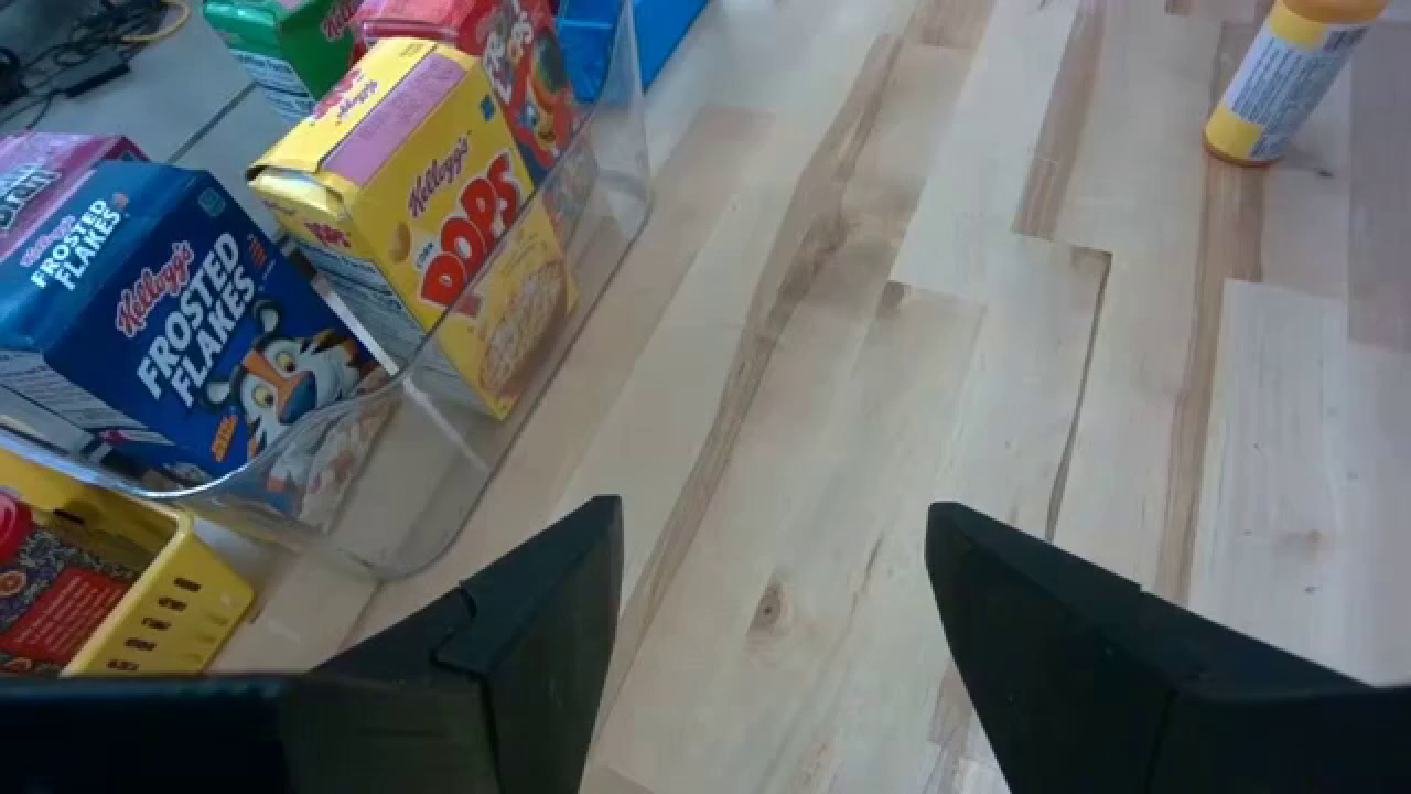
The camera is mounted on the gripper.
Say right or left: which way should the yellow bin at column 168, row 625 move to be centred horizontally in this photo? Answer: Right.
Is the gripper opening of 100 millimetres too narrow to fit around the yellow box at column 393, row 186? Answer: Nope.
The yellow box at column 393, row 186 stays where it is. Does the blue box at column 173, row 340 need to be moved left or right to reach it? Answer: Right.
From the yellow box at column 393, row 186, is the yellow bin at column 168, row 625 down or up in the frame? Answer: Down.
